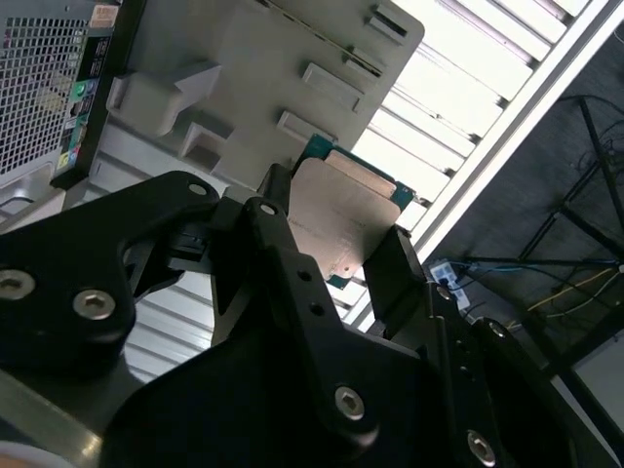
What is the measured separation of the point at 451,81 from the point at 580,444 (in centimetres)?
33.6

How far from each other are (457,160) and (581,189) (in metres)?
1.147

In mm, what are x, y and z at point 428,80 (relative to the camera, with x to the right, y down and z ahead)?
(108, -139, 353)

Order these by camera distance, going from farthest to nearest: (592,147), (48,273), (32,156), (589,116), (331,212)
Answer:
1. (592,147)
2. (589,116)
3. (32,156)
4. (331,212)
5. (48,273)

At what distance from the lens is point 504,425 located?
0.306ft

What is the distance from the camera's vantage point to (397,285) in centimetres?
13.0

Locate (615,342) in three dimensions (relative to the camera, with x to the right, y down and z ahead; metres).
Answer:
(0.912, 0.331, 1.140)

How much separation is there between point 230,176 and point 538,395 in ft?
1.124

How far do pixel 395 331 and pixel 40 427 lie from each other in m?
0.091

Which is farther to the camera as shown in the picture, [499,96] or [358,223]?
[499,96]

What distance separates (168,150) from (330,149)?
29.7 centimetres

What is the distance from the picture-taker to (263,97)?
0.355 m

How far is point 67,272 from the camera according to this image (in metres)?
0.064

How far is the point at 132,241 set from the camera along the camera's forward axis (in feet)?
0.259

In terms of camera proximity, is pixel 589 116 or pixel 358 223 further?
pixel 589 116

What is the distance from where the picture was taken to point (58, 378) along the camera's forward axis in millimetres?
55

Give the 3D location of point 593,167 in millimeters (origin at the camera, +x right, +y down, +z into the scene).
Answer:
(894, -205, 1206)

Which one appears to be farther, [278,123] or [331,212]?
[278,123]

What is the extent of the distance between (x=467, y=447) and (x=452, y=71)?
13.94 inches

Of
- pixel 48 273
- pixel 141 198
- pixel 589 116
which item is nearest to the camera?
pixel 48 273

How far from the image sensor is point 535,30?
0.333 m

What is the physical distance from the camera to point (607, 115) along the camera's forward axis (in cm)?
115.6

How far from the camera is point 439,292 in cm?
11.7
